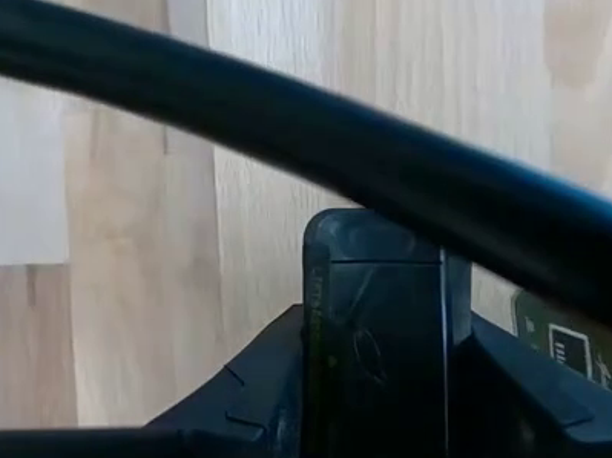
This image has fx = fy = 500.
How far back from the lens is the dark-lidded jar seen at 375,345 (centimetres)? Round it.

That's 8 centimetres.

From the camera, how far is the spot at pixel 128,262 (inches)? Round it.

Approximately 9 inches.

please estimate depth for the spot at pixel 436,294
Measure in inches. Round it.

Roughly 3 inches from the viewpoint.

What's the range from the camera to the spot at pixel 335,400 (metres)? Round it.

It's about 0.08 metres away.

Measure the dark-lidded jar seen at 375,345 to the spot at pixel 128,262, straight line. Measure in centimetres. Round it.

Somewhere around 17 centimetres.

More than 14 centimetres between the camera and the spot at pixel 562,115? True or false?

true

